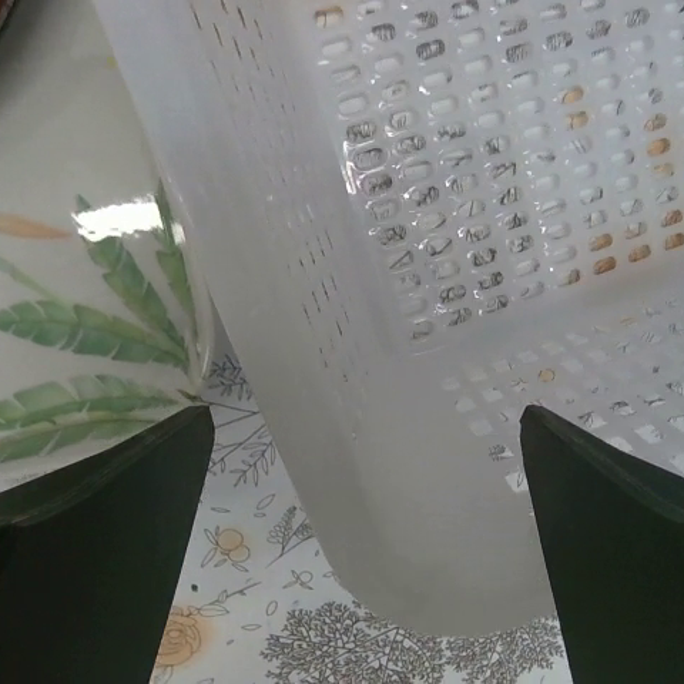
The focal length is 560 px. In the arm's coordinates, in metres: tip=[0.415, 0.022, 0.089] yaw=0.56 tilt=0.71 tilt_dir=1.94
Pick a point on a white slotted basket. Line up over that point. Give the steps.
White slotted basket: at (469, 213)
Spot straight below the gripper: (337, 363)
Error right in the picture ≈ 0.053 m
Error up in the picture ≈ 0.059 m
Picture right, in the arm's axes = (cos(yaw), sin(yaw)) = (cos(0.56), sin(0.56)) = (0.847, 0.531)
Picture up, in the arm's axes = (-sin(yaw), cos(yaw)) = (-0.531, 0.847)
Move = error right * picture right + error up * picture up = 0.053 * (0.847, 0.531) + 0.059 * (-0.531, 0.847) = (0.014, 0.078) m
Goal = tip + move = (0.415, 0.022) + (0.014, 0.078) = (0.429, 0.100) m
Distance to move = sqrt(0.014^2 + 0.078^2) = 0.079 m
Lined up already (within 0.02 m)? 0.079 >= 0.02, so no
